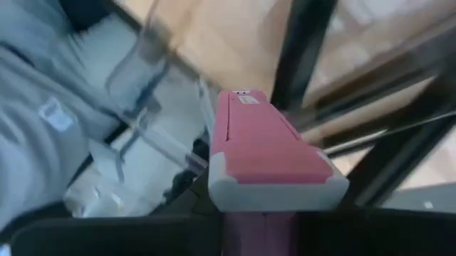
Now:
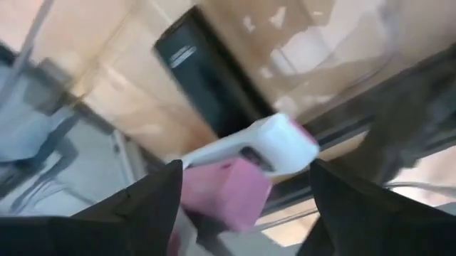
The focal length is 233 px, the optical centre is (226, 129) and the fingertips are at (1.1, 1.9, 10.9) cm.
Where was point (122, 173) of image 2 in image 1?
[206, 115]
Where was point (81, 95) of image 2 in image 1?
[176, 46]
